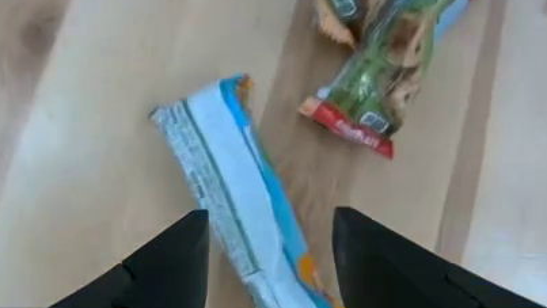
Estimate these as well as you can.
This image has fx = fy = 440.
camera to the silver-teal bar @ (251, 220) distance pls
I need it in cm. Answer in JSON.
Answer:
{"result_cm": 15.8}
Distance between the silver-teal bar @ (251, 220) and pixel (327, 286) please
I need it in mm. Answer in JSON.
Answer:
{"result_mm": 52}
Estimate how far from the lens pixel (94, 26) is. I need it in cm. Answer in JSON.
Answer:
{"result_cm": 16.9}
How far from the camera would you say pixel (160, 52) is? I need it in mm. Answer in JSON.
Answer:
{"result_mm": 175}
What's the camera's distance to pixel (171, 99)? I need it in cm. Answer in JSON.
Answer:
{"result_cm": 17.5}
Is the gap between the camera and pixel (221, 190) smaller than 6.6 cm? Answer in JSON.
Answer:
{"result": false}
